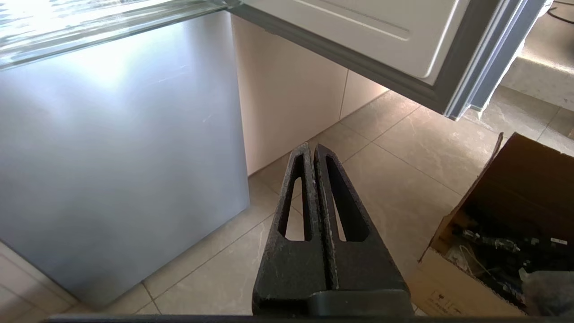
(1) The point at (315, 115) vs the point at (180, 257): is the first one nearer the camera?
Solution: no
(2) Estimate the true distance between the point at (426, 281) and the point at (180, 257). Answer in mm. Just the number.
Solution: 817
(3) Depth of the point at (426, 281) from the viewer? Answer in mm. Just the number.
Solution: 811
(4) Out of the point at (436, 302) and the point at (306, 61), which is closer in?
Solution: point at (436, 302)
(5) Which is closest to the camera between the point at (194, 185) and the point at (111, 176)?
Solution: point at (111, 176)
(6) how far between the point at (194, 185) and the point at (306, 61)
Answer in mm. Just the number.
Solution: 588
